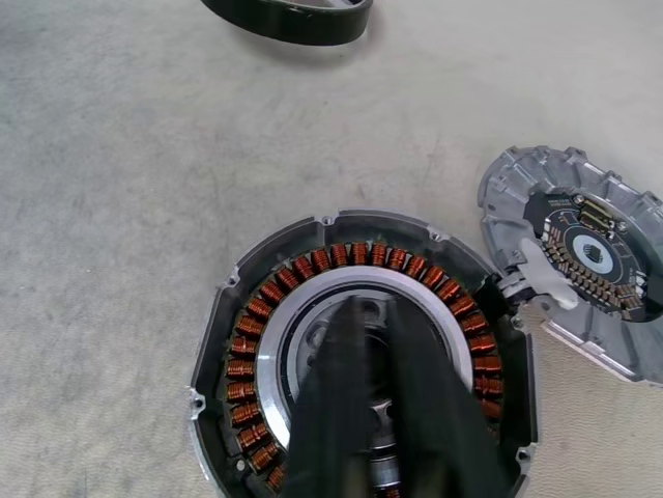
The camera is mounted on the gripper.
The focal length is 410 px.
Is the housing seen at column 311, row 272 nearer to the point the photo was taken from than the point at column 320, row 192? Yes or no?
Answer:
yes
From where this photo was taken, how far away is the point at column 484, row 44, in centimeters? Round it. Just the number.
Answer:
21
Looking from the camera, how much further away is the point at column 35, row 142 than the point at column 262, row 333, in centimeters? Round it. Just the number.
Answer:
5
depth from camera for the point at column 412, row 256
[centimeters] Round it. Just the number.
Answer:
11
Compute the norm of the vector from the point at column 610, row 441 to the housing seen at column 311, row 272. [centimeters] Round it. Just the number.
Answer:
10
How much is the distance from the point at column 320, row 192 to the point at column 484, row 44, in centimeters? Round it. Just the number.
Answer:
13
